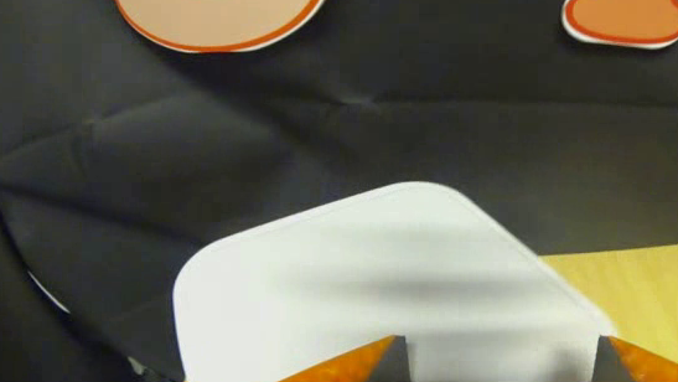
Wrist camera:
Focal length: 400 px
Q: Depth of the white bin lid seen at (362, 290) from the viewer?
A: 0.227 metres
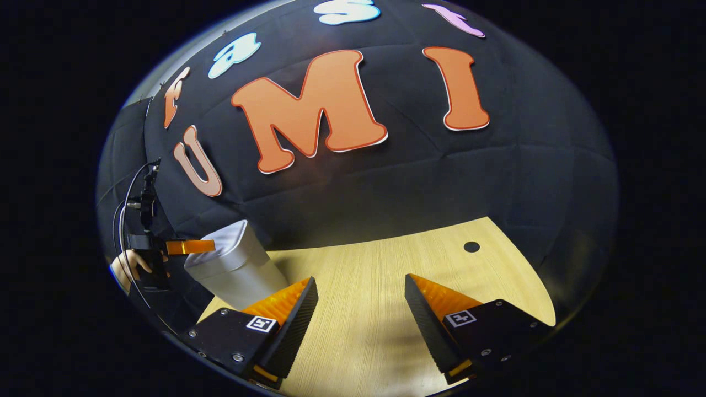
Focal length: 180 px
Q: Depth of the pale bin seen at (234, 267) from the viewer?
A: 0.316 metres
